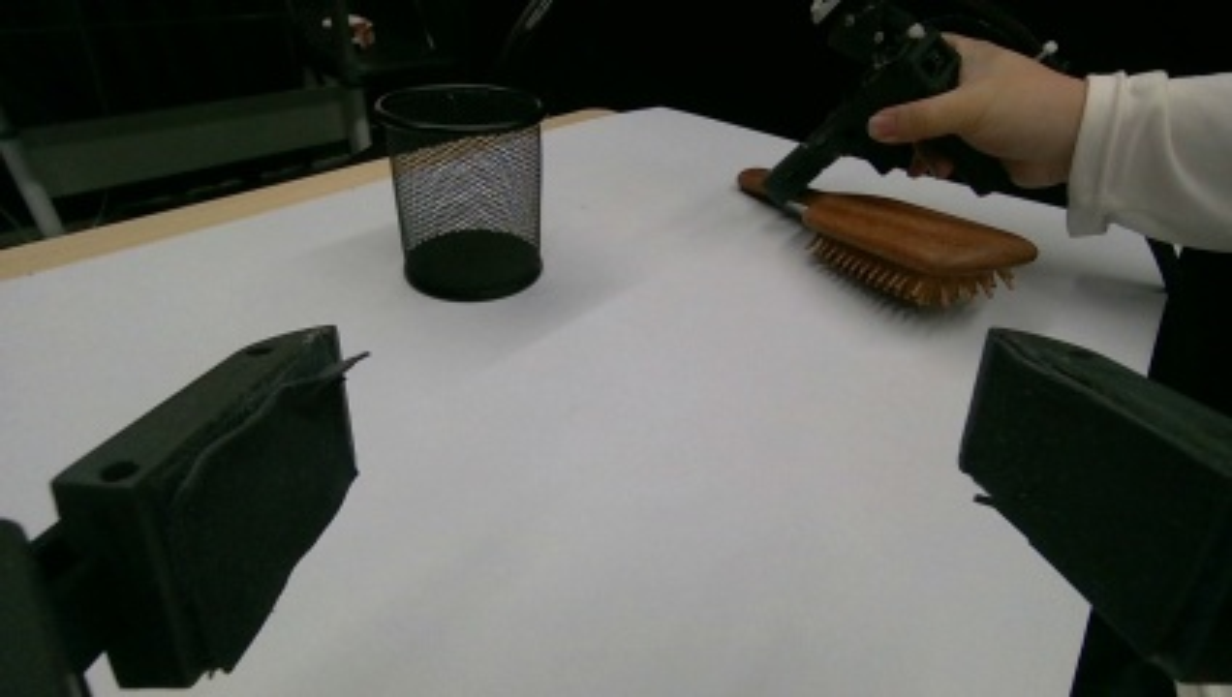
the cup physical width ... 8 centimetres.
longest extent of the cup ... 13 centimetres.
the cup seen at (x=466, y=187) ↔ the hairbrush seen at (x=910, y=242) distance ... 25 centimetres.
